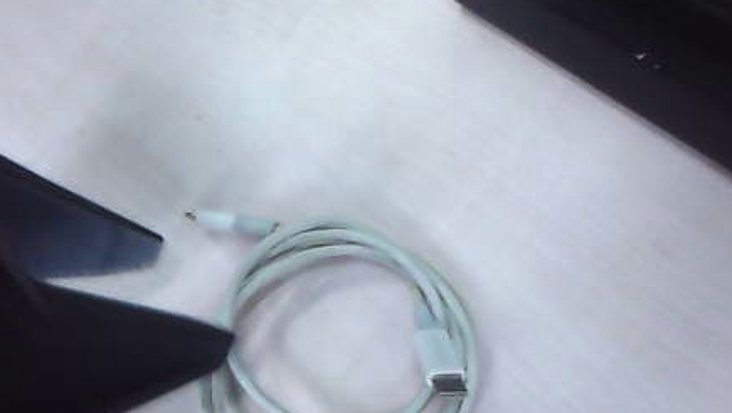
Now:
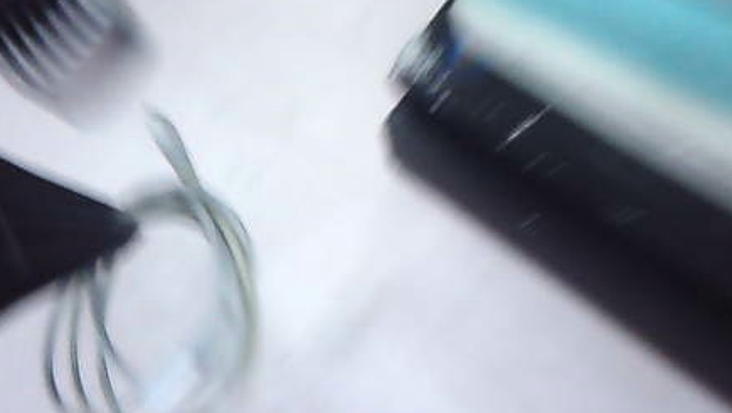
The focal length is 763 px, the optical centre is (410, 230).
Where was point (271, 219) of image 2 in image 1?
[311, 75]
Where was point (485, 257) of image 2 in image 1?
[581, 109]
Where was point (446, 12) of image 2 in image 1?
out of view
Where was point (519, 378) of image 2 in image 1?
[627, 261]
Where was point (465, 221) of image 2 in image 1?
[553, 65]
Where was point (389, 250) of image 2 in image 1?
[457, 106]
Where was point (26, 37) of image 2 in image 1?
moved
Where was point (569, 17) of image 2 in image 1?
out of view
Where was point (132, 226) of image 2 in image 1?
moved
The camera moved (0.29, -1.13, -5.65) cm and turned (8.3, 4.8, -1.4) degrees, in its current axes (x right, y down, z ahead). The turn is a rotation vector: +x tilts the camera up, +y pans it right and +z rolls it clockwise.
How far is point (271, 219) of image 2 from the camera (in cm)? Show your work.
In image 1: (311, 75)
Lens distortion: small
Without the rotation = (311, 75) rotated by (-8.3, -4.8, 1.4) degrees = (250, 183)
Parallax in y = 183 - 219 = -36 px
Pixels from centre = 183 - 230 = -47 px
Depth = (focal length * move down - pixels from centre * move ahead) / parallax = (763 * (-1.13) - (-47) * (-5.65)) / (-36) = (-862.19 - 265.55) / (-36) = -1127.74 / (-36) = 31.3 cm
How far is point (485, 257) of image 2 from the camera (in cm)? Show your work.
In image 1: (581, 109)
Lens distortion: small
Without the rotation = (581, 109) rotated by (-8.3, -4.8, 1.4) degrees = (515, 225)
Parallax in y = 225 - 257 = -32 px
Pixels from centre = 225 - 230 = -5 px
Depth = (focal length * move down - pixels from centre * move ahead) / parallax = (763 * (-1.13) - (-5) * (-5.65)) / (-32) = (-862.19 - 28.25) / (-32) = -890.44 / (-32) = 27.8 cm
